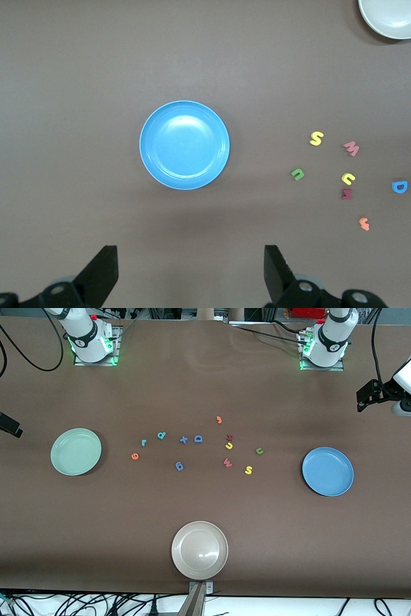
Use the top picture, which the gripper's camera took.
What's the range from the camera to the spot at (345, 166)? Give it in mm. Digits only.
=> 579
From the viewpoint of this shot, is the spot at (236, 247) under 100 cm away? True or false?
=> True
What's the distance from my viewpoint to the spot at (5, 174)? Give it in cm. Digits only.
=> 57.6
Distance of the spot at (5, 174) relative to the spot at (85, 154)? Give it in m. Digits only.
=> 0.196
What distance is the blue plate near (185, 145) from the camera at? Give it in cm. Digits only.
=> 56.3
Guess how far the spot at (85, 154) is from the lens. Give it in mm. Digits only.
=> 571
